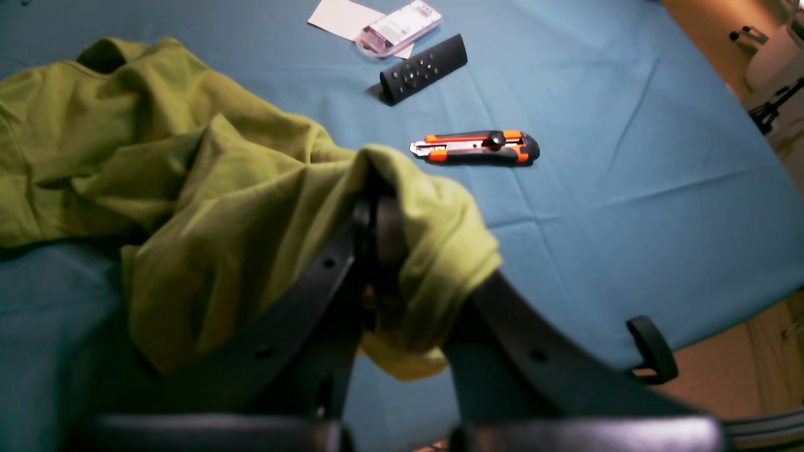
How wide is the remote at <423, 68> where the fingers would close on it? Measure in meters. Answer in JSON. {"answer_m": 0.039}
camera to the box cutter at <473, 146> distance pls
Measure in meters. Answer in JSON. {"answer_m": 0.406}
